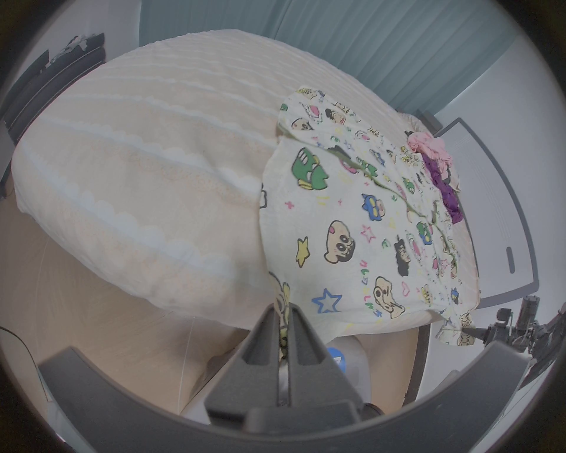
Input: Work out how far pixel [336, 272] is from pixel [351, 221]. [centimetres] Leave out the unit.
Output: 6.1
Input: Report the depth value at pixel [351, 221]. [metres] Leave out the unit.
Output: 0.156
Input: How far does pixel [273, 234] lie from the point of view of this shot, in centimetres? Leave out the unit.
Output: 12.3
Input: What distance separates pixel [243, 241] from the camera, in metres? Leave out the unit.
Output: 0.119
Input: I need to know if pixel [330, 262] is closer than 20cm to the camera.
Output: Yes.
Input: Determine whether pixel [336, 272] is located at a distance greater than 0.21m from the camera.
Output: No.
